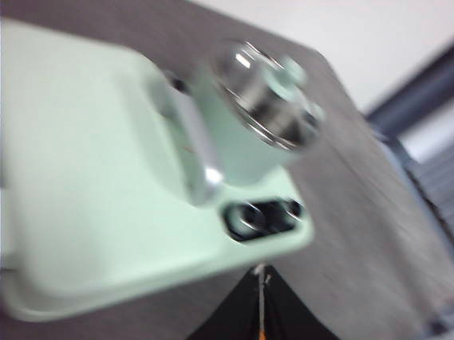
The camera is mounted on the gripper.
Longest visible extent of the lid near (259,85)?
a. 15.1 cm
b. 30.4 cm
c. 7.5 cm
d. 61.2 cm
a
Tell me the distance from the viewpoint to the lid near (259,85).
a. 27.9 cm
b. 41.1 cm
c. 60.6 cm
b
